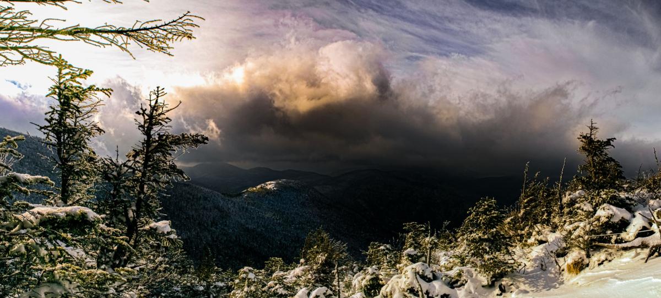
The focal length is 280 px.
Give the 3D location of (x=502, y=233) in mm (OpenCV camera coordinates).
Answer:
(8352, 4129, 13656)

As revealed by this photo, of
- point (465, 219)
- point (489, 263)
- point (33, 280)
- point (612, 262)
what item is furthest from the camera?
point (465, 219)

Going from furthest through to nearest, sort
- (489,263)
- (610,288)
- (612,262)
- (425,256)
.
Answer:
(425,256) → (489,263) → (612,262) → (610,288)

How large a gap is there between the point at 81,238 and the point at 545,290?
51.1ft

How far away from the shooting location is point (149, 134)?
1002 cm

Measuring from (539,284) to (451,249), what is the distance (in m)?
13.6

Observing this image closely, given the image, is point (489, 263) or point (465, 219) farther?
point (465, 219)

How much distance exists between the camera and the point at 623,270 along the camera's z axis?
959 centimetres

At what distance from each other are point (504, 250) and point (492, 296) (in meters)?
2.13

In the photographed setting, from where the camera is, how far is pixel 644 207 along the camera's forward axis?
13125 mm

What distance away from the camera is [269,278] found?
25516 mm

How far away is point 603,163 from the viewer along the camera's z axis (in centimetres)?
2088

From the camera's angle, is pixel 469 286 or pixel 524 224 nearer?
pixel 469 286

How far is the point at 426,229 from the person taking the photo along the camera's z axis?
2230 cm

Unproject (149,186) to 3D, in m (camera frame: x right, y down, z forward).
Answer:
(-6.37, 1.32, 9.85)

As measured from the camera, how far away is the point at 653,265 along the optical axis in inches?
338

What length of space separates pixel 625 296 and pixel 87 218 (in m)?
12.6

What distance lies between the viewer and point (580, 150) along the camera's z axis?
2178cm

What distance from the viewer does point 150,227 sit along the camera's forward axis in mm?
9711

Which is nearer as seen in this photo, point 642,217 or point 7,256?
point 7,256

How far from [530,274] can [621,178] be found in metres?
15.3

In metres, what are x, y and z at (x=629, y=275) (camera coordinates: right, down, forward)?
(9.27, 3.91, 8.70)

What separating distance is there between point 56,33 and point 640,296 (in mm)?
12773
